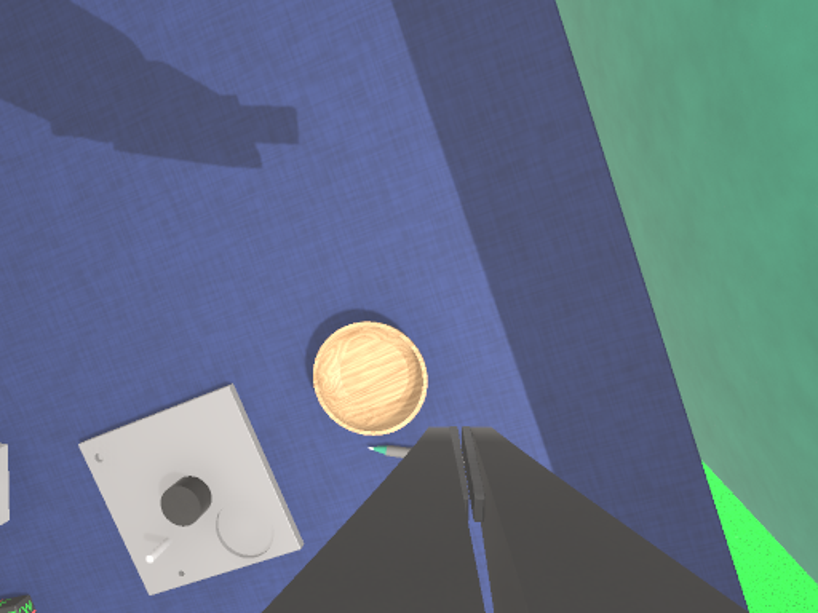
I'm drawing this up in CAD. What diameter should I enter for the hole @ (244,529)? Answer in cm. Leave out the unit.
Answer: 5.3
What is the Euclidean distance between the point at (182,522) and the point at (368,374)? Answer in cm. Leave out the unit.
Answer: 20.1
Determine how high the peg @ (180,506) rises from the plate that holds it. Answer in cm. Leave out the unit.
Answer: 1.8
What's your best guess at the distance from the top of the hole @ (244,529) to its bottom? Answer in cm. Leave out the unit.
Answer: 0.4
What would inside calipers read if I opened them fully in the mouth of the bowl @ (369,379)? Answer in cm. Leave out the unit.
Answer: 8.2
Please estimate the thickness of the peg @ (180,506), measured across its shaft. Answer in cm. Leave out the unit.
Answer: 3.6
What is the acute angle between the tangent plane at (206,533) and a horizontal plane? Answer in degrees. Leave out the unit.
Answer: 1
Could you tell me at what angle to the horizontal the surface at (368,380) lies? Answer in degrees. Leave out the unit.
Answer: 0
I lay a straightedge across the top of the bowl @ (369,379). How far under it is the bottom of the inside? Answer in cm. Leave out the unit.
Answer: 1.7
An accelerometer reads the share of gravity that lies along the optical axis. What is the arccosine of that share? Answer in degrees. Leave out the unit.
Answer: 12
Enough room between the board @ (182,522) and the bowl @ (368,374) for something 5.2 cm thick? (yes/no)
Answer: yes
